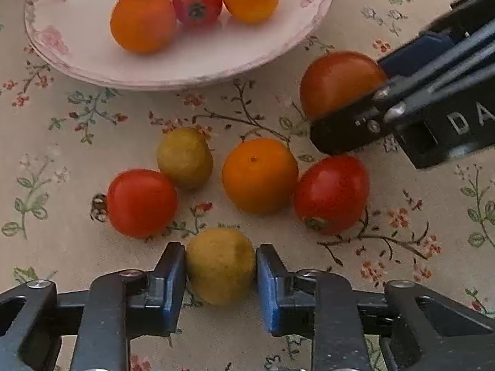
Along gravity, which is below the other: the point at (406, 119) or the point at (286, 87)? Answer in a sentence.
The one that's lower is the point at (286, 87).

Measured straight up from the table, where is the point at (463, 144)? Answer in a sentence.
Relative to the table, the height of the point at (463, 144) is 0.081 m.

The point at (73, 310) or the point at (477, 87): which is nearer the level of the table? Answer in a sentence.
Of the point at (73, 310) and the point at (477, 87), the point at (73, 310) is lower.

